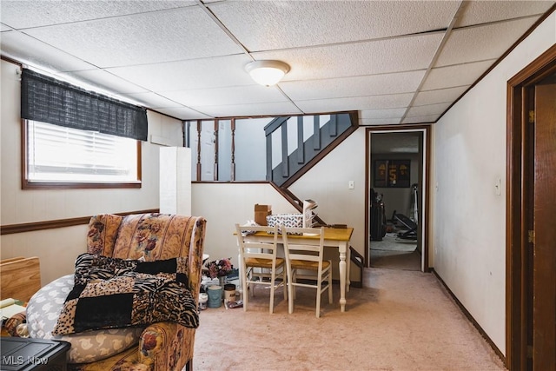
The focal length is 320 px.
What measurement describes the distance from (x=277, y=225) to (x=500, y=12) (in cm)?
262

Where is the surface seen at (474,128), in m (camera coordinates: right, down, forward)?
(1.78, -0.52, 2.89)

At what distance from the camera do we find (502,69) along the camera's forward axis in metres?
2.28

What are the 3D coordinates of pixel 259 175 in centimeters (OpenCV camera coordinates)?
(-39, -20, 668)

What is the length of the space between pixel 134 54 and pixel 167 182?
164cm

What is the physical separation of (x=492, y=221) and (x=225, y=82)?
2499 mm

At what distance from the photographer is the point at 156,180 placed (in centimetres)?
414

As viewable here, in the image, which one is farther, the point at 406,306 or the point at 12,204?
the point at 406,306

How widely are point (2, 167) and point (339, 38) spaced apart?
2.57 metres

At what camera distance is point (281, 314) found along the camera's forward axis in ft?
10.3

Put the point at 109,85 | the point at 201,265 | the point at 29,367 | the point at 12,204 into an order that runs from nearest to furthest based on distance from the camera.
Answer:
the point at 29,367
the point at 201,265
the point at 12,204
the point at 109,85

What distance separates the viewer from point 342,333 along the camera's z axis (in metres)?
2.74

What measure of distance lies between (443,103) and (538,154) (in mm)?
1741

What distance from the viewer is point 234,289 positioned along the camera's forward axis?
3.44m

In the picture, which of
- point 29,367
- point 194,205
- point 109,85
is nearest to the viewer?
point 29,367

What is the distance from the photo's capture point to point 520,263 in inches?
82.3

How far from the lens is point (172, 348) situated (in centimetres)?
160

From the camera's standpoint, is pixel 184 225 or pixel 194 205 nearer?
pixel 184 225

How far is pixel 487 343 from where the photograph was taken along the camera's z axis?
8.20ft

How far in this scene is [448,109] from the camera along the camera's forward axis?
3848 millimetres

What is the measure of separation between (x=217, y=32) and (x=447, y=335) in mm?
2923

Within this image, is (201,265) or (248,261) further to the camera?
(248,261)

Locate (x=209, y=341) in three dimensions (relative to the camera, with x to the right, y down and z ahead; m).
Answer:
(-0.55, 1.26, 2.60)
